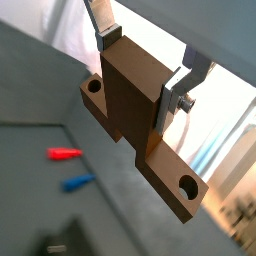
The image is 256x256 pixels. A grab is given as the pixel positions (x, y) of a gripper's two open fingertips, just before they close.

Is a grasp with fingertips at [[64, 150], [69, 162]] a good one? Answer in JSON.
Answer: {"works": true}

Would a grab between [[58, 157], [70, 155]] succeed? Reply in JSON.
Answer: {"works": false, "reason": "too_narrow"}

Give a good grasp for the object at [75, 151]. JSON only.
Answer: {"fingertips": [[61, 147], [70, 166]]}

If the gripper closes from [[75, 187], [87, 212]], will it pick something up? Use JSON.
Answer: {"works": false, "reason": "finger_hits_object"}

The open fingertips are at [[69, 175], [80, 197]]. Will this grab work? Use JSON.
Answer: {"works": true}

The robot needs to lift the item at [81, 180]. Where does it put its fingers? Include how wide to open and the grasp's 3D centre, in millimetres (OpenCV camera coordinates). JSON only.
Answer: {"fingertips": [[74, 174], [86, 193]], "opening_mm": 56, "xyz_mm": [-127, 116, 442]}

